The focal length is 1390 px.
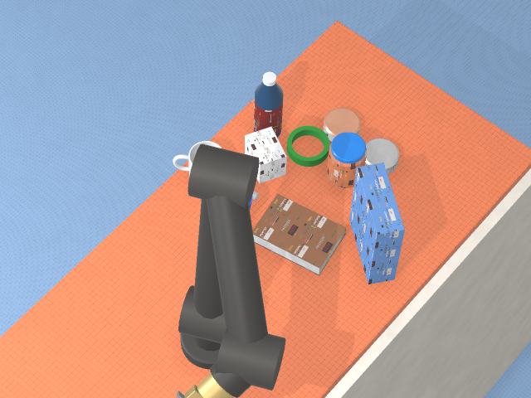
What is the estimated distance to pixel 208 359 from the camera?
287.6 centimetres

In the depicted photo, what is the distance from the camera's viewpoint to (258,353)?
2534 mm

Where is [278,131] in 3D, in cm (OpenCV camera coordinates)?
(3.0, -15.6, 319.7)

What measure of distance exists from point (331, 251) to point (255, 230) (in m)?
0.17

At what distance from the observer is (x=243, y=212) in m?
2.54

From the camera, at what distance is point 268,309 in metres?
2.98

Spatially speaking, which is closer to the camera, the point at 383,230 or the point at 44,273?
the point at 383,230

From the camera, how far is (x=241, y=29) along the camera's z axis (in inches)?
169.63

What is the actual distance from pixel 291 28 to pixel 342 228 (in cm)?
139.9

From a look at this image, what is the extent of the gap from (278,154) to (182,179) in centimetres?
22.9

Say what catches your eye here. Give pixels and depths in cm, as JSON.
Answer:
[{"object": "jar", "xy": [345, 158], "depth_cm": 305.1}, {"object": "book", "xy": [298, 234], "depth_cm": 304.1}]

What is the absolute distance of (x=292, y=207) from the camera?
3.08 m

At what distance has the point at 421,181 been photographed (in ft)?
10.37

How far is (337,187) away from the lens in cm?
314.6

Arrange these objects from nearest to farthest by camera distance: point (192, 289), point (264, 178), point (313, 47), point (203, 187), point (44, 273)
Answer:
point (203, 187), point (192, 289), point (264, 178), point (313, 47), point (44, 273)

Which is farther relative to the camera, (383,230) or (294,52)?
(294,52)

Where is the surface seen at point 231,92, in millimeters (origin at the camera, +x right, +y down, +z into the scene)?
(-104, -321, 4181)

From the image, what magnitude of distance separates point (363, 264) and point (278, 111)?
0.40 meters
